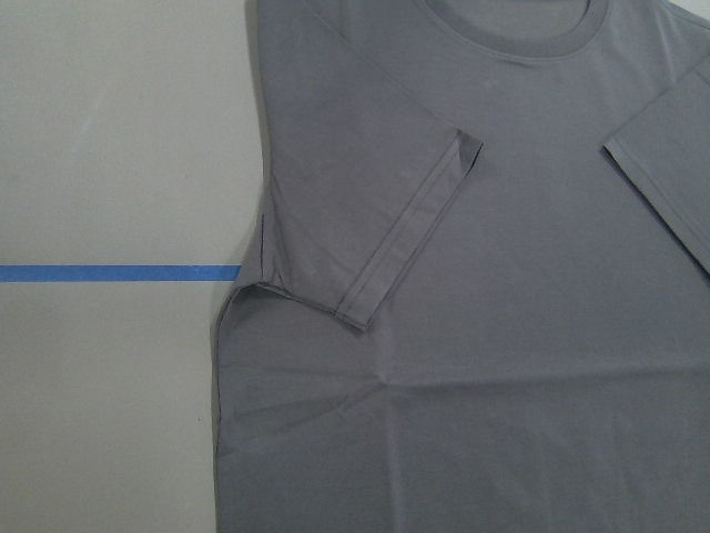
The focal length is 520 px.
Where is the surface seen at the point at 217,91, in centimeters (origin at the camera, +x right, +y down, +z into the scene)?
(-9.5, -12.3, 35.8)

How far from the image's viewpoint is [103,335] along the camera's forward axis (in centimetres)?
30.6

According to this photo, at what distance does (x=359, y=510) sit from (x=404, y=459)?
4.1cm

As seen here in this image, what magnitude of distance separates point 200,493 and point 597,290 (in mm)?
306

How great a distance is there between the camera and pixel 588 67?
43.7cm

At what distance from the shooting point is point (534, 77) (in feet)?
1.38

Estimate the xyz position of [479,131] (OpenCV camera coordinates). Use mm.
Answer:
(96, -106, 397)

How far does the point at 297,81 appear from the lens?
0.37 metres

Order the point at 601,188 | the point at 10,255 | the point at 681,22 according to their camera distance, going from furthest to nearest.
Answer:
the point at 681,22 → the point at 601,188 → the point at 10,255

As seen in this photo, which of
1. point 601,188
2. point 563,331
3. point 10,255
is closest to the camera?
point 10,255

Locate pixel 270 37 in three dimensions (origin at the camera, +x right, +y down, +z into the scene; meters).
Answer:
(-0.062, -0.170, 0.377)

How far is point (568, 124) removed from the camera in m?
0.42

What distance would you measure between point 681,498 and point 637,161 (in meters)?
0.26

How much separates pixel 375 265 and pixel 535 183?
147 millimetres

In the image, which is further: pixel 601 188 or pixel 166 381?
pixel 601 188

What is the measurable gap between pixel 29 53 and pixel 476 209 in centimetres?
32.1

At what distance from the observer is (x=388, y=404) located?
0.33 metres

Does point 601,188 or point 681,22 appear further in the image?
point 681,22

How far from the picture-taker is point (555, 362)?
0.36 metres

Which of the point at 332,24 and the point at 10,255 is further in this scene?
the point at 332,24

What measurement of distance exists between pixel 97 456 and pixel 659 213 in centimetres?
43.6

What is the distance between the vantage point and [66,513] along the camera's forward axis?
281mm

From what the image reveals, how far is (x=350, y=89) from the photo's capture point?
0.38 metres
